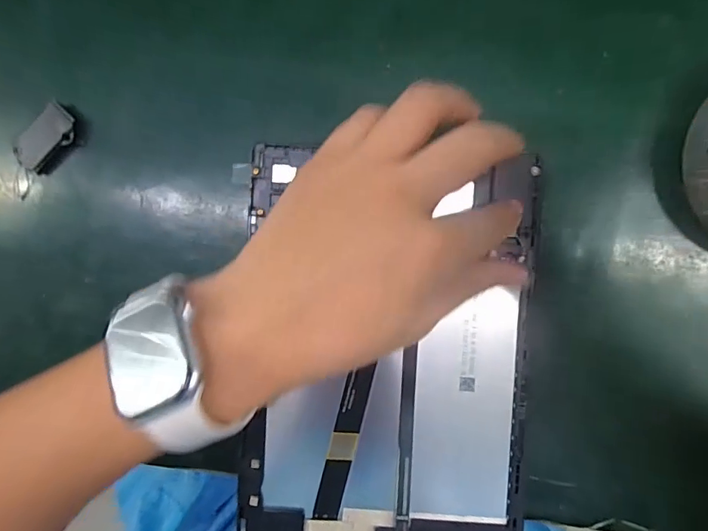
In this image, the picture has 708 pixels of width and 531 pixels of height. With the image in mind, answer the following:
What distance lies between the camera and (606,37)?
26.6 centimetres

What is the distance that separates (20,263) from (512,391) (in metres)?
0.291

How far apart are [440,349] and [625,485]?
0.487 ft

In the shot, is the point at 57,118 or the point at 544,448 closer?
the point at 57,118

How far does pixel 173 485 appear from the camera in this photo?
15.66 inches

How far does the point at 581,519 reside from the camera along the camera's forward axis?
27.9cm

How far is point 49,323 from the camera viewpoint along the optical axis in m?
0.275

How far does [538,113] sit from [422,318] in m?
0.149

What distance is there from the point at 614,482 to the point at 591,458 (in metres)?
0.020

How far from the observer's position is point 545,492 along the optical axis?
10.89 inches

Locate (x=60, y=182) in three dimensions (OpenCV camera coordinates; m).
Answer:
(-0.175, -0.050, 0.266)

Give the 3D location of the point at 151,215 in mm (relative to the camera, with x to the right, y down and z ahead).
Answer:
(-120, -30, 269)

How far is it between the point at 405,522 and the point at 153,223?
22.1cm

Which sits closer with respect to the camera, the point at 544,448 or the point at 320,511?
the point at 320,511

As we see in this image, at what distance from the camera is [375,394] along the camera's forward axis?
251 millimetres

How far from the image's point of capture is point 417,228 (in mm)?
176

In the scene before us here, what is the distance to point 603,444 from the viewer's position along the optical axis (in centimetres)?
28.5

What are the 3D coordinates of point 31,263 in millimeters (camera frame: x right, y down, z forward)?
(-192, -1, 266)

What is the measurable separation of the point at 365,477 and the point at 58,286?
21.2 cm

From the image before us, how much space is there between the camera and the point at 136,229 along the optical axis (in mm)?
272
